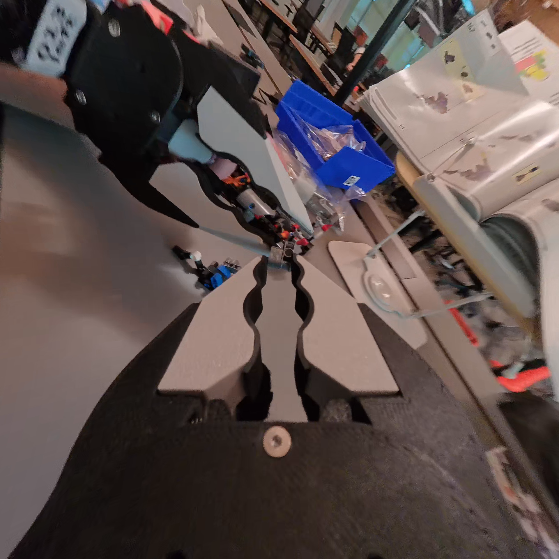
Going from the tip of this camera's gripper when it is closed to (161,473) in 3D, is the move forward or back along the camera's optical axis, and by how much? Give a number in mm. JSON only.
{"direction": "back", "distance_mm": 108}

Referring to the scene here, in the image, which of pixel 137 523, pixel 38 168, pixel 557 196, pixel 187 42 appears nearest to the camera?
pixel 137 523

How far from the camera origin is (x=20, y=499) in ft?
0.396

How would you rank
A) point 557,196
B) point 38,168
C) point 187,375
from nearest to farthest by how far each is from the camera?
point 187,375 → point 38,168 → point 557,196

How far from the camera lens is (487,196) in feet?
0.938

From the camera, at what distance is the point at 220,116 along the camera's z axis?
0.137 m

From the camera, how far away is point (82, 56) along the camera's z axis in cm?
12.6

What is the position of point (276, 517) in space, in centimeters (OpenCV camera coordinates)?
(0.0, 4.0, 4.0)

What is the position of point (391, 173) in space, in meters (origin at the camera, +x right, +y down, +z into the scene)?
(0.306, -0.291, 0.643)

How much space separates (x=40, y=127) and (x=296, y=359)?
0.350 m

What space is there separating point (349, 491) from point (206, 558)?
0.025m

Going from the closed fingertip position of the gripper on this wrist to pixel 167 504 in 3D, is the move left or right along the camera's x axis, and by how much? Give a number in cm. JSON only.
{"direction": "left", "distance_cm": 2.0}

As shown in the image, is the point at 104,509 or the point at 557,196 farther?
the point at 557,196

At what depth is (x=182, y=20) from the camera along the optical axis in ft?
1.936

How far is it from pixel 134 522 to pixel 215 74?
18.0 cm

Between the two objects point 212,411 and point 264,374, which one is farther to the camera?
point 264,374

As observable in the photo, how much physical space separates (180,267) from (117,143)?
0.400ft

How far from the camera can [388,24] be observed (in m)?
0.776

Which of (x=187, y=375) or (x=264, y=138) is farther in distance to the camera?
(x=264, y=138)

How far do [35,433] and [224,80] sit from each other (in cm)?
22.8

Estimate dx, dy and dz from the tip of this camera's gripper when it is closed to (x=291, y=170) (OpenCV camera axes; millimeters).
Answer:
(22, -185, 279)

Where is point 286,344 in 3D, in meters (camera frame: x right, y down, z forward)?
(0.007, 0.073, 0.264)

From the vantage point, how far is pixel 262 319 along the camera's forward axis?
265 mm

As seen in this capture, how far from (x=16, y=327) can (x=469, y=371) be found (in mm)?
671

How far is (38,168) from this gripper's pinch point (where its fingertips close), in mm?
242

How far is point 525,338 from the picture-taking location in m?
3.801

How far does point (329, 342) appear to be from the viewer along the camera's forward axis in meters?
0.077
